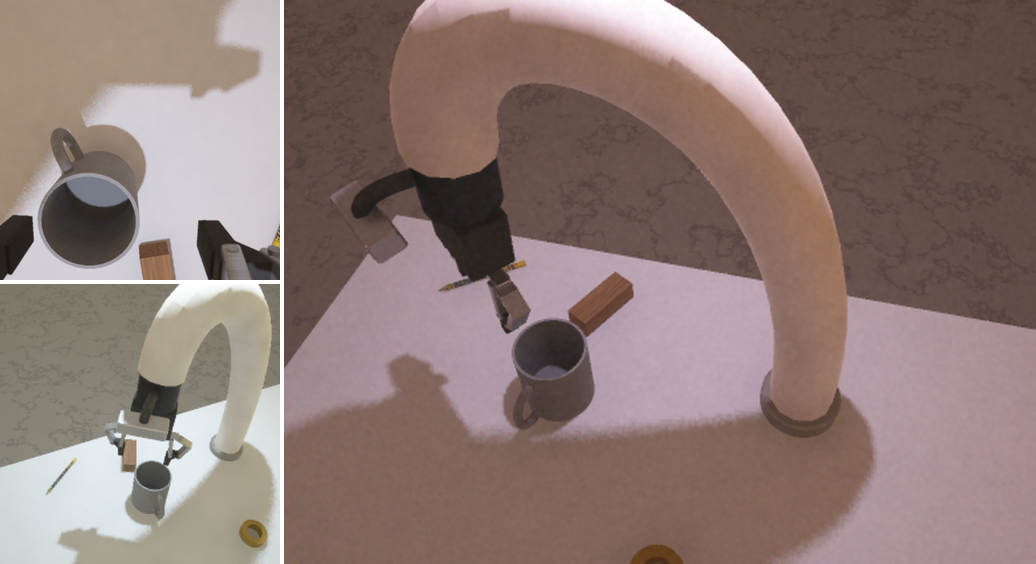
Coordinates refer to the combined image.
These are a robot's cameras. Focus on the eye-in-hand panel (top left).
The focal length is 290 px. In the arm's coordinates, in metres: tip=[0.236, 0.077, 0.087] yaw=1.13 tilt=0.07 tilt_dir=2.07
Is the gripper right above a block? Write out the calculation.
Block: at (156, 266)
Where the gripper would land: (122, 153)
Offset right in the picture ≈ 0.037 m
Offset up in the picture ≈ -0.114 m
Picture right, in the arm's axes = (cos(yaw), sin(yaw)) = (cos(1.13), sin(1.13)) = (0.427, 0.904)
Picture up, in the arm's axes = (-sin(yaw), cos(yaw)) = (-0.904, 0.427)
Move = offset right · picture right + offset up · picture up = 0.037 · (0.427, 0.904) + (-0.114) · (-0.904, 0.427) = (0.119, -0.015) m
New position = tip + move = (0.236, 0.077) + (0.119, -0.015) = (0.355, 0.062) m
Length of the move = √(0.119² + (-0.015)²) = 0.120 m
Lined up (within 0.02 m)? 0.120 ≥ 0.02, so no
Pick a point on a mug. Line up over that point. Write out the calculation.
Mug: at (89, 206)
Where the gripper would land: (122, 153)
Offset right in the picture ≈ -0.035 m
Offset up in the picture ≈ -0.059 m
Picture right, in the arm's axes = (cos(yaw), sin(yaw)) = (cos(1.13), sin(1.13)) = (0.427, 0.904)
Picture up, in the arm's axes = (-sin(yaw), cos(yaw)) = (-0.904, 0.427)
Move = offset right · picture right + offset up · picture up = -0.035 · (0.427, 0.904) + (-0.059) · (-0.904, 0.427) = (0.038, -0.057) m
New position = tip + move = (0.236, 0.077) + (0.038, -0.057) = (0.274, 0.020) m
Length of the move = √(0.038² + (-0.057)²) = 0.069 m
Lined up before the move (within 0.02 m)? 0.069 ≥ 0.02, so no
